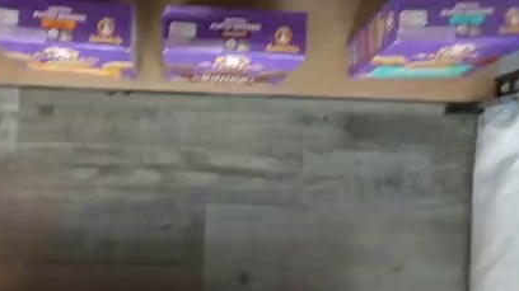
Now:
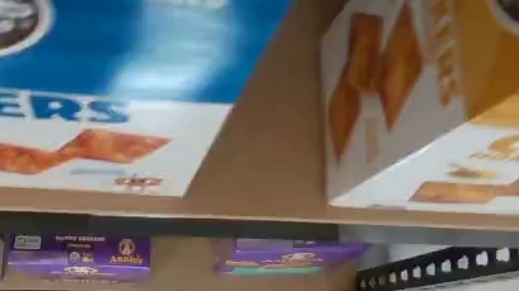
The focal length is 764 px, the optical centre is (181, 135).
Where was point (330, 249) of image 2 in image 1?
[492, 41]
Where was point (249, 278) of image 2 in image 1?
[383, 82]
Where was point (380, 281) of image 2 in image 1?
out of view
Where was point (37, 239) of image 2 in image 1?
[192, 26]
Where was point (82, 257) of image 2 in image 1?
[238, 44]
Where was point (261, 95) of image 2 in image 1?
out of view
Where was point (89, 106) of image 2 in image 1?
out of view
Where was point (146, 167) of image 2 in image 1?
out of view
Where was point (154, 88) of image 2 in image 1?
out of view
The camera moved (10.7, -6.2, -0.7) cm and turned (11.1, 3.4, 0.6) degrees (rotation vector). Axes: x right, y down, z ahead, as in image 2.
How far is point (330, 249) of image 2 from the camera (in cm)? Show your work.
Match in image 1: (492, 41)
Lens distortion: small
With the camera's turn undone = (492, 41) rotated by (-11.1, -3.4, -0.6) degrees = (439, 187)
Disparity in x = 439 − 330 = 109 px
Pixels from centre = 439 − 181 = 258 px
Depth = (focal length × move right − pixels from centre × move ahead) ÷ disparity = (764 × 10.7 − 258 × (-0.7)) ÷ 109 = (8174.8 − (-180.6)) ÷ 109 = 8355.4 ÷ 109 = 76.7 cm
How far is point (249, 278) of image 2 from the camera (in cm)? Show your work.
Match in image 1: (383, 82)
Lens distortion: small
With the camera's turn undone = (383, 82) rotated by (-11.1, -3.4, -0.6) degrees = (336, 228)
Disparity in x = 336 − 249 = 87 px
Pixels from centre = 336 − 181 = 155 px
Depth = (focal length × move right − pixels from centre × move ahead) ÷ disparity = (764 × 10.7 − 155 × (-0.7)) ÷ 87 = (8174.8 − (-108.5)) ÷ 87 = 8283.3 ÷ 87 = 95.2 cm
